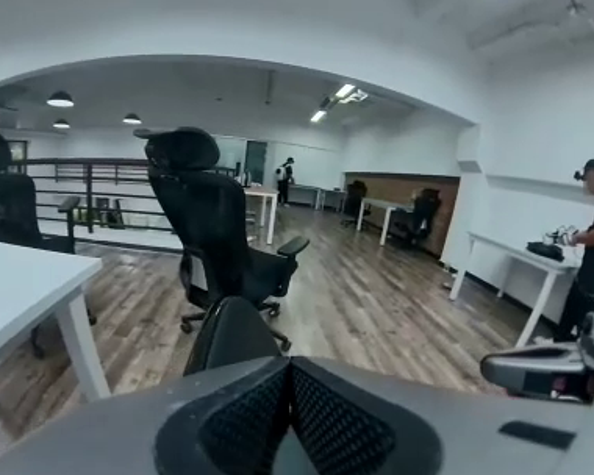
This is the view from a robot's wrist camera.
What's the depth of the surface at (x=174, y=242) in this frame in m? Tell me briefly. 2.63m, roughly.
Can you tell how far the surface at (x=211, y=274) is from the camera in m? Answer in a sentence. The camera is 0.98m from the surface at (x=211, y=274).
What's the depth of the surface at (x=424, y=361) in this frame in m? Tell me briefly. Close to 1.33m.
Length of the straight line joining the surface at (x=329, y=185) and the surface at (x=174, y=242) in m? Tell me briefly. Close to 3.85m.
